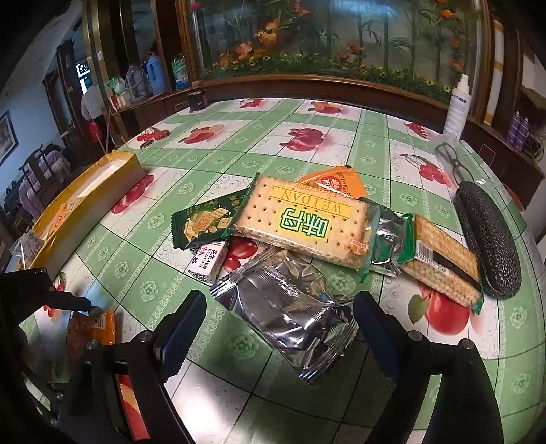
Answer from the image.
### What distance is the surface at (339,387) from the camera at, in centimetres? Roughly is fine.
10 centimetres

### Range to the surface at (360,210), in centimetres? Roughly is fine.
14 centimetres

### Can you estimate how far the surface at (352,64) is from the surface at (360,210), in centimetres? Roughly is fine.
116 centimetres

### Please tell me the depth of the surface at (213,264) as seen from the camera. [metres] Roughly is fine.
0.15 metres

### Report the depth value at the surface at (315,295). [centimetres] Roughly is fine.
12 centimetres

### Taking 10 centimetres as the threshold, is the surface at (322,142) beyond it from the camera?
Yes

